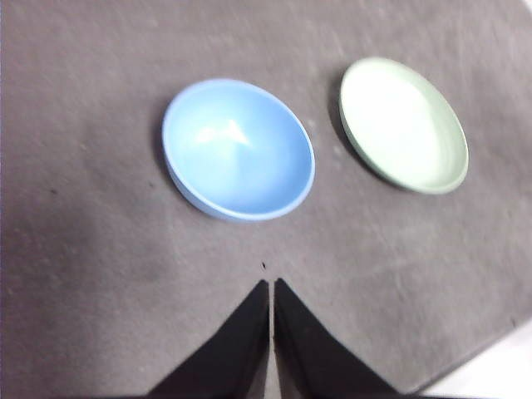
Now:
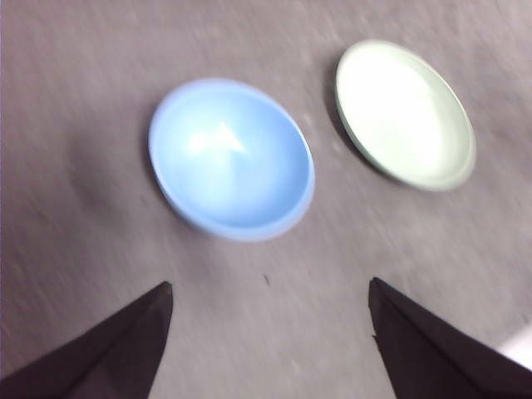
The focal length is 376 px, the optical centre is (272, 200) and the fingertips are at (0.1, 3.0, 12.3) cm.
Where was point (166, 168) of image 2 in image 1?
[176, 154]
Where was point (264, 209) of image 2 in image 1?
[266, 198]
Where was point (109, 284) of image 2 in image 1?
[114, 259]
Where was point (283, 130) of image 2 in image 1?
[288, 128]
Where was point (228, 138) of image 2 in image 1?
[235, 132]
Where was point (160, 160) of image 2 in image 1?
[171, 147]
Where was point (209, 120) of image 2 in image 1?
[218, 115]
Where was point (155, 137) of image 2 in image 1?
[167, 126]
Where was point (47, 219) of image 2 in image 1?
[59, 194]
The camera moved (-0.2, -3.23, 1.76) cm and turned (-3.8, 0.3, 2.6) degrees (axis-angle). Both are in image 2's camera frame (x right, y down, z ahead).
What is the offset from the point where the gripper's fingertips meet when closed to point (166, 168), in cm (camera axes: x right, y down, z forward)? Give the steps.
Match in image 1: (176, 154)
Lens distortion: small
Corrected for the turn = (176, 154) rotated by (3.8, -0.3, -2.6) degrees = (170, 133)
Parallax in y = 133 - 168 = -35 px
Pixels from centre = 133 - 200 = -67 px
Depth = (focal length · move down - pixels from centre · move ahead) / parallax = (376 · (-3.23) - (-67) · 1.76) / (-35) = (-1214.48 - (-117.92)) / (-35) = -1096.56 / (-35) = 31.3 cm
Right of the camera = (x - centre x) · depth / focal length = (166 - 272) · 31.3 / 376 = -8.8 cm
Down from the camera = (y - centre y) · depth / focal length = (168 - 200) · 31.3 / 376 = -2.7 cm
Offset = (right, down, depth) - fingertips = (-8.8, -2.7, 31.3) - (0.1, 3.0, 12.3) = (-8.9, -5.7, 19.0) cm
Between the fingers? no
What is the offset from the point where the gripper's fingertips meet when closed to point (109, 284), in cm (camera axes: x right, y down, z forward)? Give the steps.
Match in image 1: (114, 259)
Lens distortion: small
Corrected for the turn = (114, 259) rotated by (3.8, -0.3, -2.6) degrees = (115, 241)
Parallax in y = 241 - 284 = -43 px
Pixels from centre = 241 - 200 = 41 px
Depth = (focal length · move down - pixels from centre · move ahead) / parallax = (376 · (-3.23) - 41 · 1.76) / (-43) = (-1214.48 - 72.16) / (-43) = -1286.64 / (-43) = 29.9 cm
Right of the camera = (x - centre x) · depth / focal length = (109 - 272) · 29.9 / 376 = -13.0 cm
Down from the camera = (y - centre y) · depth / focal length = (284 - 200) · 29.9 / 376 = 6.7 cm
Offset = (right, down, depth) - fingertips = (-13.0, 6.7, 29.9) - (0.1, 3.0, 12.3) = (-13.1, 3.7, 17.6) cm
Between the fingers? no
